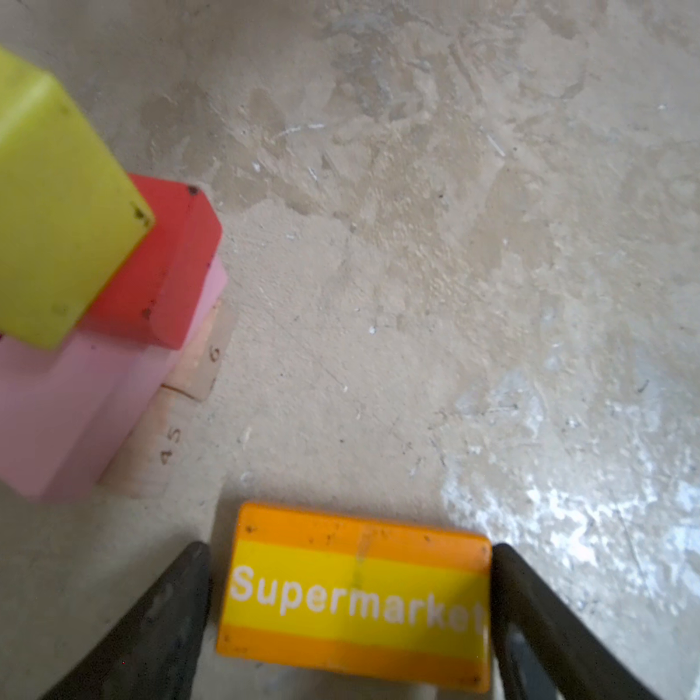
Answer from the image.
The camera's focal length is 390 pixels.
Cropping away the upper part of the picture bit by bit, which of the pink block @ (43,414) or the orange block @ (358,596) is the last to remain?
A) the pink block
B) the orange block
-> B) the orange block
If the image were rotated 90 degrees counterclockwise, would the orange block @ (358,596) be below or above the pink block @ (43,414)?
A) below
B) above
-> B) above
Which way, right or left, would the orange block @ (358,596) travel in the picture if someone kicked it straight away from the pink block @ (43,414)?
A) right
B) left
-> A) right
